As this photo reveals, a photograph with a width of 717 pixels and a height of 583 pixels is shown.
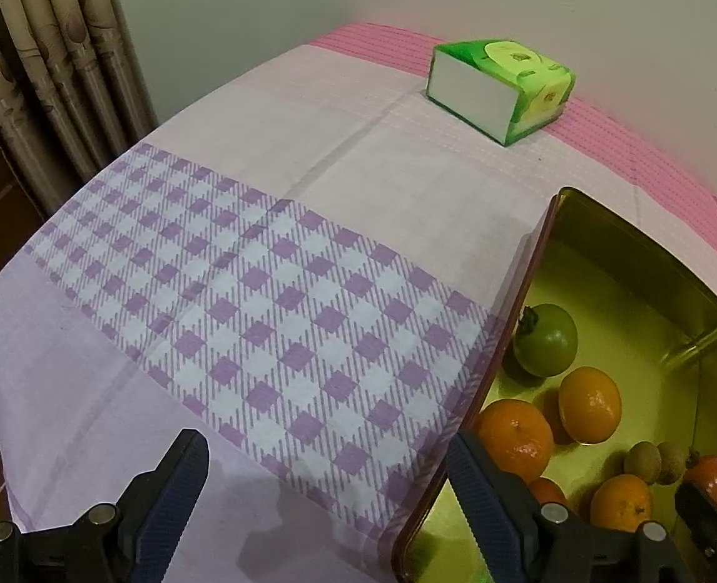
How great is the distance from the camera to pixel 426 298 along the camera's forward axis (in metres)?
0.217

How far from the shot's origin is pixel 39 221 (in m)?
0.856

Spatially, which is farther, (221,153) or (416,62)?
(416,62)

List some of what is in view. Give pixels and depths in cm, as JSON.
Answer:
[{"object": "gold metal tray", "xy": [642, 258], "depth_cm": 21.1}, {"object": "green tomato", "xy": [546, 339], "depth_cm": 17.4}, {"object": "green tissue box", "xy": [502, 86], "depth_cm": 27.8}]

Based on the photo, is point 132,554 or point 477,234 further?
point 477,234

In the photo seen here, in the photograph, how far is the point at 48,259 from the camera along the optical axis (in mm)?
218

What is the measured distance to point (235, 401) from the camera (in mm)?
176

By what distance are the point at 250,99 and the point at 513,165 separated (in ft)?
0.808

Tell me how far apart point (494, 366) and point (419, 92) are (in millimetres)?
313

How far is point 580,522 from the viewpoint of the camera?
0.064 metres

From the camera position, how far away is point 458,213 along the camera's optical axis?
0.257 m

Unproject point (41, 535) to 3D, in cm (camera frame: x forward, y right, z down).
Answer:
(5.1, -7.1, 5.3)

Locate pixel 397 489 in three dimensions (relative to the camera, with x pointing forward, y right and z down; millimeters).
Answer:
(161, 19, 90)

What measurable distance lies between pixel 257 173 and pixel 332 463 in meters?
0.204

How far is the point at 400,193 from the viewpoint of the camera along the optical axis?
263mm

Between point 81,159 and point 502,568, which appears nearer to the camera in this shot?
point 502,568

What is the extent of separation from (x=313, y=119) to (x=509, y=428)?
281 mm

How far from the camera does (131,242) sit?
22.8 cm
